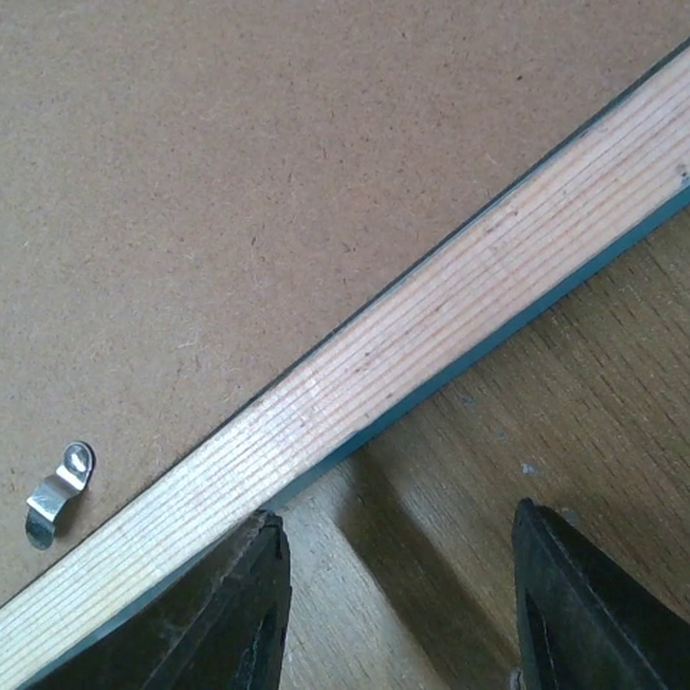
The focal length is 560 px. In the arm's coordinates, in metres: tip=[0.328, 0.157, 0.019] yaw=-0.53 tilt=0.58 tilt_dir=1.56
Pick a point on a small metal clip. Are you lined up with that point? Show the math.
Small metal clip: pixel (56, 493)
Going straight down, the gripper lands at: (415, 527)
Gap right in the picture: about -0.083 m
Gap up in the picture: about 0.001 m
Picture right, in the arm's axes = (cos(yaw), sin(yaw)) = (cos(-0.53), sin(-0.53)) = (0.863, -0.506)
Picture up, in the arm's axes = (-sin(yaw), cos(yaw)) = (0.506, 0.863)
Move = gap right * picture right + gap up * picture up = -0.083 * (0.863, -0.506) + 0.001 * (0.506, 0.863) = (-0.071, 0.043) m
Goal = tip + move = (0.328, 0.157) + (-0.071, 0.043) = (0.257, 0.200) m
Distance to move = sqrt((-0.071)^2 + 0.043^2) = 0.083 m
Lined up (within 0.02 m)? 0.083 >= 0.02, so no
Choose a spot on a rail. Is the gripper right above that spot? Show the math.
Rail: pixel (411, 345)
Going straight down, the gripper lands at: (415, 527)
Gap right in the picture: about 0.001 m
Gap up in the picture: about 0.033 m
Picture right, in the arm's axes = (cos(yaw), sin(yaw)) = (cos(-0.53), sin(-0.53)) = (0.863, -0.506)
Picture up, in the arm's axes = (-sin(yaw), cos(yaw)) = (0.506, 0.863)
Move = gap right * picture right + gap up * picture up = 0.001 * (0.863, -0.506) + 0.033 * (0.506, 0.863) = (0.018, 0.028) m
Goal = tip + move = (0.328, 0.157) + (0.018, 0.028) = (0.346, 0.185) m
Distance to move = sqrt(0.018^2 + 0.028^2) = 0.033 m
Lined up (within 0.02 m)? 0.033 >= 0.02, so no
